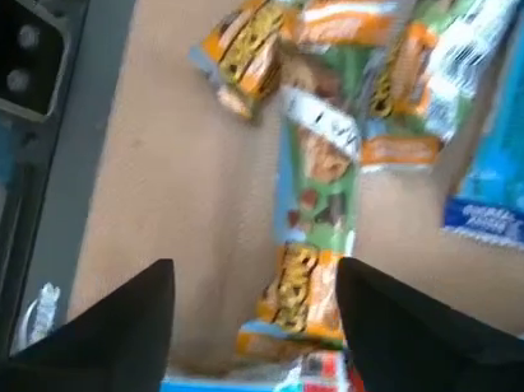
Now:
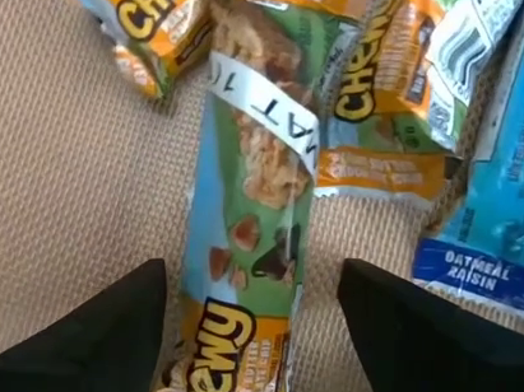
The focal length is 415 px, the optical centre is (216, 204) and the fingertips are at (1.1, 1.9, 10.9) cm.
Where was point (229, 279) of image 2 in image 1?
[299, 228]
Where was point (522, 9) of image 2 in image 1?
[515, 19]
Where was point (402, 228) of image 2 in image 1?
[433, 190]
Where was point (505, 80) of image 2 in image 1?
[503, 74]
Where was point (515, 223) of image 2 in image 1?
[510, 179]
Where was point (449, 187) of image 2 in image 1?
[466, 157]
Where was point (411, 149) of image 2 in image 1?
[418, 135]
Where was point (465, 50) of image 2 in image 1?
[466, 56]
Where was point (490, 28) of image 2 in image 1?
[484, 39]
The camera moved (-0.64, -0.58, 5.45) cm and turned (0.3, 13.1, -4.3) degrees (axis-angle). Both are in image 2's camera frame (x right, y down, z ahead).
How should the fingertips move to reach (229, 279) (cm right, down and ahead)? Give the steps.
Match in image 1: (299, 228)
Lens distortion: small
Without the rotation = (299, 228) rotated by (-0.3, -13.1, 4.3) degrees = (201, 232)
Shift in y = 232 - 279 = -47 px
Pixels from centre = 232 - 204 = 28 px
Depth = (focal length × move down - pixels from centre × move ahead) / shift = (415 × (-0.58) - 28 × 5.45) / (-47) = (-240.7 - 152.6) / (-47) = -393.3 / (-47) = 8.4 cm
Right of the camera = (x - centre x) × depth / focal length = (229 - 216) × 8.4 / 415 = 0.3 cm
Down from the camera = (y - centre y) × depth / focal length = (279 - 204) × 8.4 / 415 = 1.5 cm
Offset = (right, down, depth) - fingertips = (0.3, 1.5, 8.4) - (1.1, 1.9, 10.9) = (-0.8, -0.4, -2.5) cm
Would closing now pinch that exact spot? maybe
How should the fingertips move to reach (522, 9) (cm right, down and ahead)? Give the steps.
Match in image 1: (515, 19)
Lens distortion: small
Without the rotation = (515, 19) rotated by (-0.3, -13.1, 4.3) degrees = (400, 61)
Shift in x = 400 - 522 = -122 px
Pixels from centre = 400 - 216 = 184 px
Depth = (focal length × move right - pixels from centre × move ahead) / shift = (415 × (-0.64) - 184 × 5.45) / (-122) = (-265.6 - 1002.8) / (-122) = -1268.4 / (-122) = 10.4 cm
Right of the camera ≈ 7.8 cm
Down from the camera ≈ -5.0 cm
Offset = (right, down, depth) - fingertips = (7.8, -5.0, 10.4) - (1.1, 1.9, 10.9) = (6.7, -6.9, -0.5) cm
Would closing now pinch that exact spot? no
